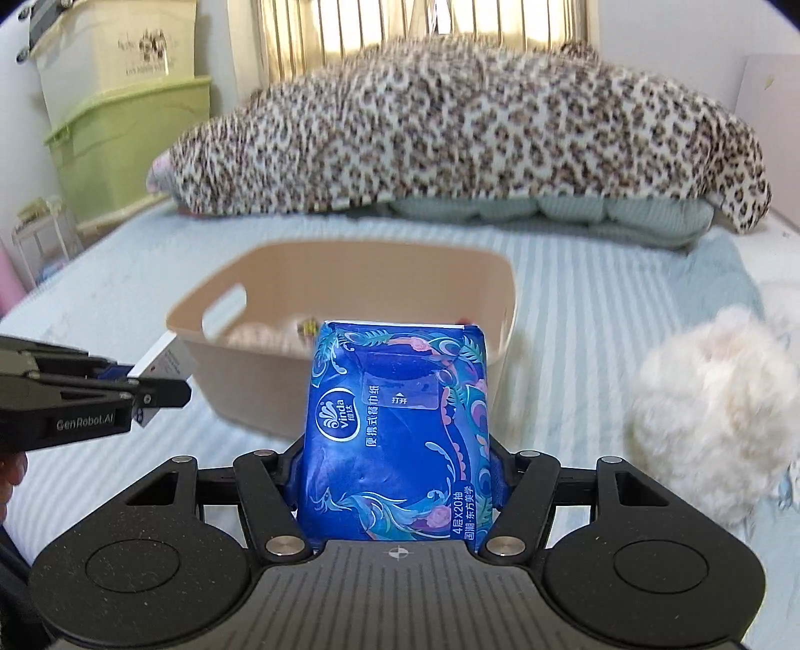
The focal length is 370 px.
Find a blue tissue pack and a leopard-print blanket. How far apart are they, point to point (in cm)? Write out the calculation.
Blue tissue pack: pixel (395, 452), depth ~ 10.6 cm
Leopard-print blanket: pixel (454, 118), depth ~ 57.7 cm
Gap across the image ~ 46.1 cm
Depth gap = 57.7 - 10.6 = 47.1 cm
Total distance = sqrt(gap across the image**2 + depth gap**2) = sqrt(46.1**2 + 47.1**2) = 65.9 cm
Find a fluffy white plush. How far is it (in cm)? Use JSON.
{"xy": [715, 407], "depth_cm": 19.8}
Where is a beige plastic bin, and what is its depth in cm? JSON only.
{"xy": [326, 280], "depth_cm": 43.7}
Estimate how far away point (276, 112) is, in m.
0.737
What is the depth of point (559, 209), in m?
0.671
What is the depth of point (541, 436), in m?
0.308
